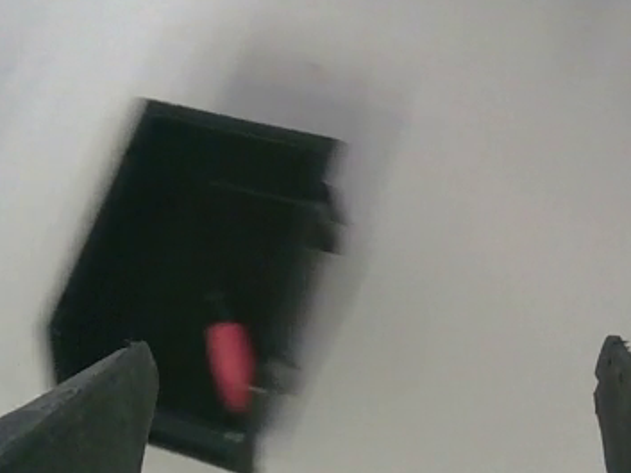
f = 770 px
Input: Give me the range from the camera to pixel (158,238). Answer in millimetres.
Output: 482 millimetres or so.
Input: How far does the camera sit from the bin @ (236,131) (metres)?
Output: That's 0.422 metres.
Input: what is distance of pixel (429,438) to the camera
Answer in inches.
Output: It's roughly 16.4 inches from the lens.
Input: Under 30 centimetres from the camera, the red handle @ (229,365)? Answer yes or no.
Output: no
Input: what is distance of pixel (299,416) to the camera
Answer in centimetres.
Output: Depth: 43.1 centimetres.
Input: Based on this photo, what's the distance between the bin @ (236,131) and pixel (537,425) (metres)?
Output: It's about 0.228 metres.
